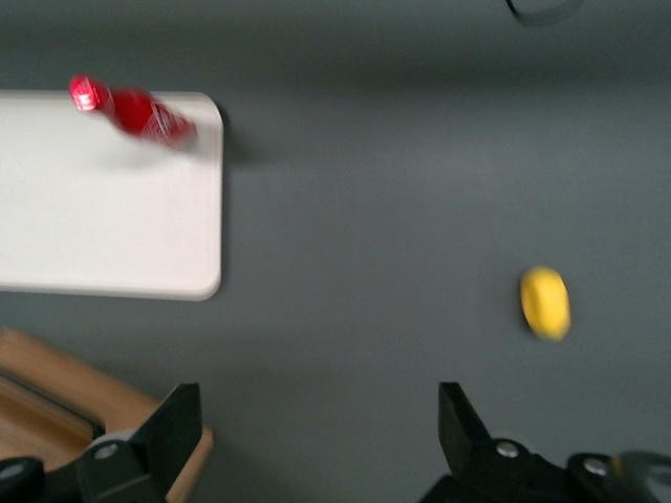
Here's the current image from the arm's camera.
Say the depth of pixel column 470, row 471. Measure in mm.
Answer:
87 mm
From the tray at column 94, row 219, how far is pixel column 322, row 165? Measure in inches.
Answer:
12.9 in
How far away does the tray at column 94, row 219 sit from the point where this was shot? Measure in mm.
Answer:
562 mm
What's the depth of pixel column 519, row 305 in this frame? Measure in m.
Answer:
0.546 m
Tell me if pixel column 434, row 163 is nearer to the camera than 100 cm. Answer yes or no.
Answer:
yes
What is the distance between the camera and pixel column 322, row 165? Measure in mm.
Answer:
544 mm
